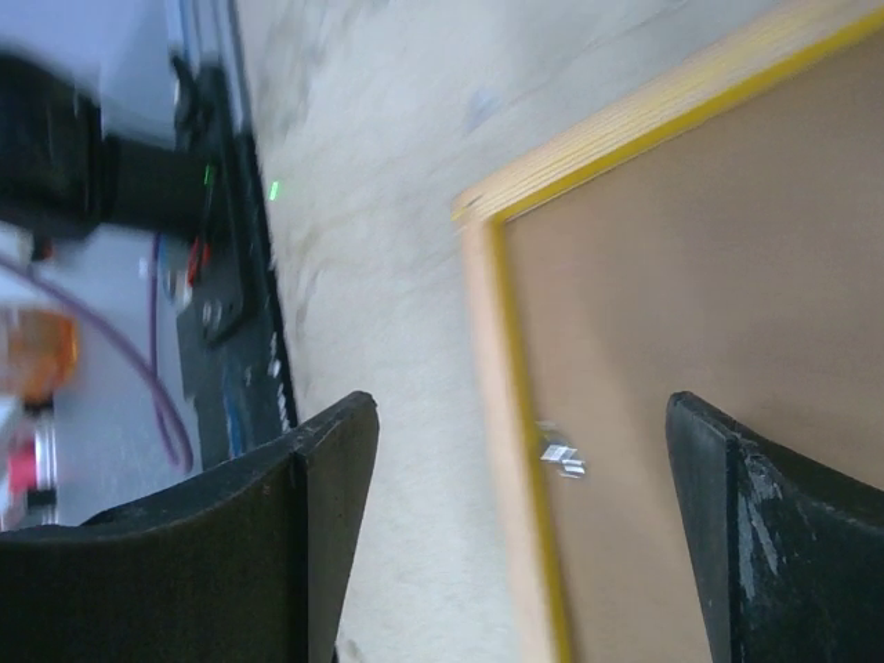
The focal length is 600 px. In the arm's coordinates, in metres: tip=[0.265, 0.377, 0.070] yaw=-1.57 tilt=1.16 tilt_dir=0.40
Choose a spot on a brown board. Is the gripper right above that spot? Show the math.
Brown board: pixel (828, 268)
Going straight down, the gripper lands at: (625, 403)
Offset right in the picture ≈ 0.060 m
Offset up in the picture ≈ 0.033 m
Picture right, in the arm's axes = (cos(yaw), sin(yaw)) = (cos(-1.57), sin(-1.57)) = (0.001, -1.000)
Picture up, in the arm's axes = (-sin(yaw), cos(yaw)) = (1.000, 0.001)
Move = offset right × picture right + offset up × picture up = 0.060 × (0.001, -1.000) + 0.033 × (1.000, 0.001) = (0.033, -0.060) m
New position = tip + move = (0.265, 0.377) + (0.033, -0.060) = (0.298, 0.317) m
Distance to move = √(0.033² + (-0.060)²) = 0.068 m
Lined up (within 0.02 m)? 0.068 ≥ 0.02, so no
